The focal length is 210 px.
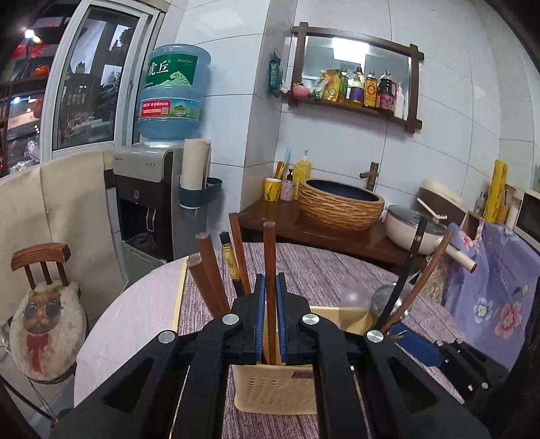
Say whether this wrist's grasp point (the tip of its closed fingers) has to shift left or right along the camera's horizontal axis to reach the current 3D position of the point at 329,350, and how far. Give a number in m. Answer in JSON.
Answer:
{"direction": "right", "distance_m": 0.020}

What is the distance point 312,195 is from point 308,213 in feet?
0.270

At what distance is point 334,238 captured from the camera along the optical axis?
2.339ft

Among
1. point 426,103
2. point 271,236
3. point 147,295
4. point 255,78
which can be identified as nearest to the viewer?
point 271,236

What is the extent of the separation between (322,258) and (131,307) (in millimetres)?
494

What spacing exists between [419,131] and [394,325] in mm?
1155

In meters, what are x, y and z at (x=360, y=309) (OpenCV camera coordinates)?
(0.090, 0.082, 0.181)

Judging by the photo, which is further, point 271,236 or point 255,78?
point 255,78

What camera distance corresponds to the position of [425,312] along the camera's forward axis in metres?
0.370

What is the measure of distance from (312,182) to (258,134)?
1.084 feet

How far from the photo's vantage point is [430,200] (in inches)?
29.53

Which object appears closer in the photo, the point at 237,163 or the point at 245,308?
the point at 245,308

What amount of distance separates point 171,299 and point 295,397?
28.8 centimetres

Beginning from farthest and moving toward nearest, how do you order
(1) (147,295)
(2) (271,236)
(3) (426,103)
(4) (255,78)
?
1. (3) (426,103)
2. (4) (255,78)
3. (1) (147,295)
4. (2) (271,236)

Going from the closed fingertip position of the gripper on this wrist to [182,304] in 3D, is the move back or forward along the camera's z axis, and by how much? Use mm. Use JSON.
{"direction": "forward", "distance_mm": 208}

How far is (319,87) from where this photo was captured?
2.775 ft

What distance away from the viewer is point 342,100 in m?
0.848

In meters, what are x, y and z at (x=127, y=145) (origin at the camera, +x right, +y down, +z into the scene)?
(-0.647, -0.367, 0.715)

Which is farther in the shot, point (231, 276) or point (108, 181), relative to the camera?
point (108, 181)

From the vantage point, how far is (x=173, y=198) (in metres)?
0.651

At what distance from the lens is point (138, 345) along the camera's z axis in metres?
0.233

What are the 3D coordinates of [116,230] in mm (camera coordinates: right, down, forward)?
(-689, 17, 742)

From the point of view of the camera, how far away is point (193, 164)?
0.607 metres

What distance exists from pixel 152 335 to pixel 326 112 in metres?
1.161

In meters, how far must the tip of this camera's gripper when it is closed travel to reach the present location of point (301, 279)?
0.358

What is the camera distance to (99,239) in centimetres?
65.0

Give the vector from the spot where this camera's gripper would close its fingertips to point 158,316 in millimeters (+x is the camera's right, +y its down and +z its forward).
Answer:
(-196, 122, 168)
